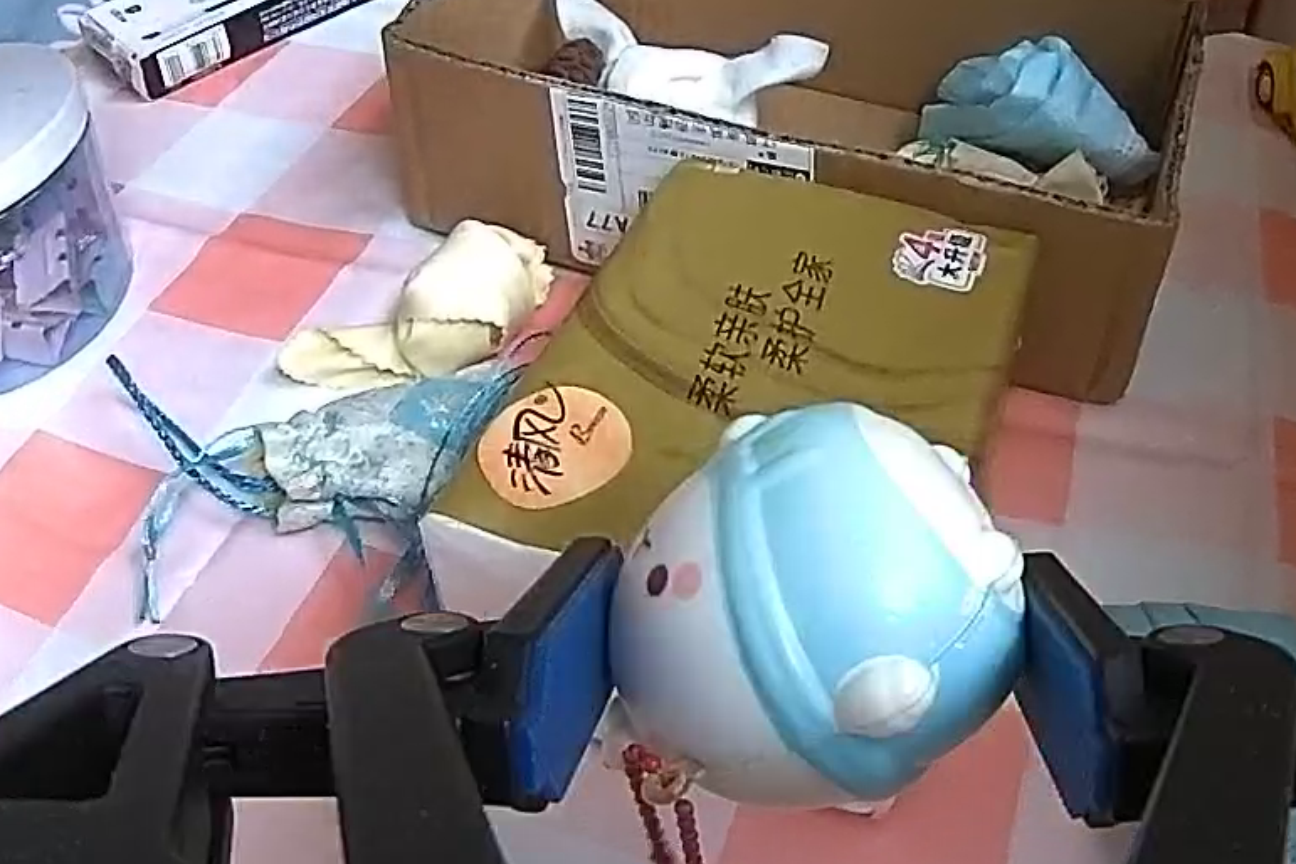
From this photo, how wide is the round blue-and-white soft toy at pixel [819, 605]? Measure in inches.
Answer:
1.6 in
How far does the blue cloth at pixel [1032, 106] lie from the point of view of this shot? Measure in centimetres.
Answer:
35.2 cm
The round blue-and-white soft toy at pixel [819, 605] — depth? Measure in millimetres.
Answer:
114 mm
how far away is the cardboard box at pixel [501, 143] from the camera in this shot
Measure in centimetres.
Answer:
34.8 cm
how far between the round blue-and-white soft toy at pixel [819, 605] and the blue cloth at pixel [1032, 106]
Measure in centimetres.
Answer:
25.8 cm
